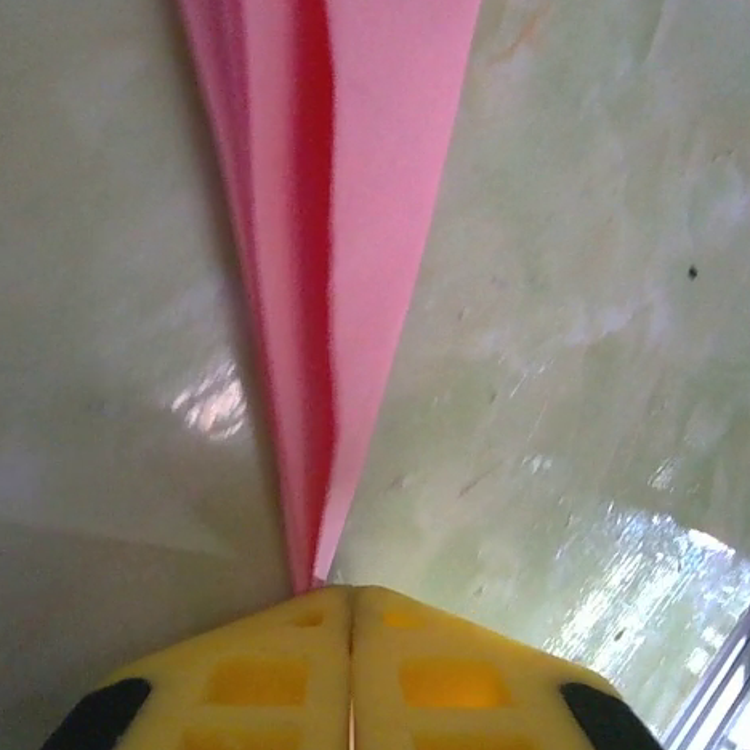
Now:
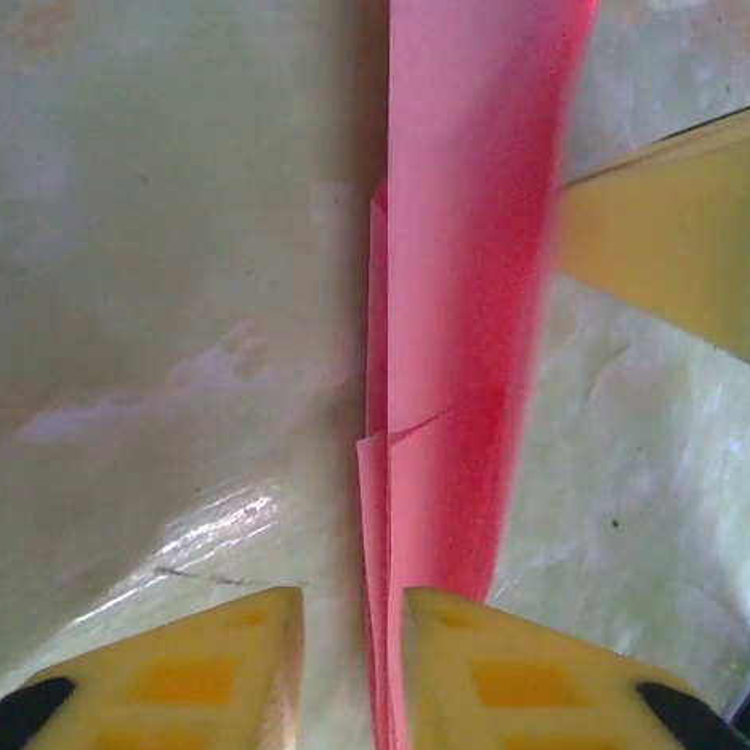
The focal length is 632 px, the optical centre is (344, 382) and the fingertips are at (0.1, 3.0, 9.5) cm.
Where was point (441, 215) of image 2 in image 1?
out of view
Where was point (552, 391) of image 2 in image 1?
[583, 24]
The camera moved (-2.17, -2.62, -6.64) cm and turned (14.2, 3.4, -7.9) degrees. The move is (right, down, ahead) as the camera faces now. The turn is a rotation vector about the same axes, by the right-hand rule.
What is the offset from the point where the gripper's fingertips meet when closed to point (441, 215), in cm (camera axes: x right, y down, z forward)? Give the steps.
Match in image 1: out of view, so can't triangulate
Depth by eye ≈ 13.4 cm
Right of the camera = (x - centre x) × depth / focal length = (441 - 344) × 13.4 / 632 = 2.1 cm
Down from the camera = (y - centre y) × depth / focal length = (215 - 382) × 13.4 / 632 = -3.5 cm
Offset = (right, down, depth) - fingertips = (2.1, -3.5, 13.4) - (0.1, 3.0, 9.5) = (2.0, -6.5, 3.9) cm
Is that point where the fingertips would close? no
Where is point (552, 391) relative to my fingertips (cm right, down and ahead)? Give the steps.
Match in image 1: (583, 24)
Lens distortion: small
Without the rotation = (583, 24) rotated by (-14.2, -3.4, 7.9) degrees = (553, 242)
Shift in y = 242 - 391 = -149 px
Pixels from centre = 242 - 382 = -140 px
Depth = (focal length × move down - pixels from centre × move ahead) / shift = (632 × (-2.62) - (-140) × (-6.64)) / (-149) = (-1655.84 - 929.6) / (-149) = -2585.44 / (-149) = 17.4 cm
Right of the camera = (x - centre x) × depth / focal length = (552 - 344) × 17.4 / 632 = 5.7 cm
Down from the camera = (y - centre y) × depth / focal length = (391 - 382) × 17.4 / 632 = 0.2 cm
Offset = (right, down, depth) - fingertips = (5.7, 0.2, 17.4) - (0.1, 3.0, 9.5) = (5.6, -2.8, 7.9) cm
Is that point where the fingertips would close? no
